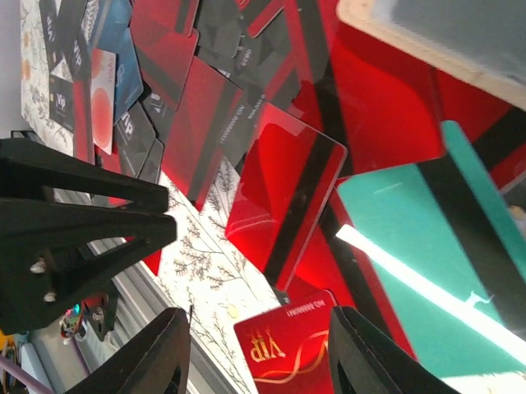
Suppose this picture is shown in an ordinary, unmirrored preview. Does the red credit card near (294, 159) appear on the right or left side of the black card near (62, 114)?
right
If someone who confuses left with right were asked to point at the object on the right here, which would they point at, the red credit card near (294, 159) or the black card near (62, 114)?
the black card
If someone denied that the black card near (62, 114) is nearer the camera than the red credit card near (294, 159), would they be right or wrong?
right
